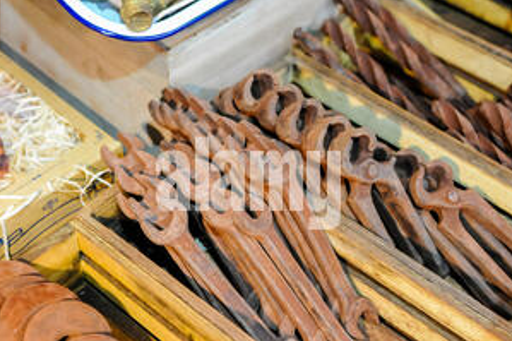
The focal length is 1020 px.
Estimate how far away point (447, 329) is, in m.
0.639
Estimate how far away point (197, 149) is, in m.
0.656
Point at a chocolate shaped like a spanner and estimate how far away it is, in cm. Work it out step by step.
Location: (285, 216)
Edges: (182, 93), (374, 319)
Size in the image = sqrt((374 - 182)^2 + (319 - 93)^2) = 297 px
True size: about 18.7 cm
Depth = focal length * true size / size in the image = 1020 * 18.7 / 297 = 64.2 cm
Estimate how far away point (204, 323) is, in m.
0.604
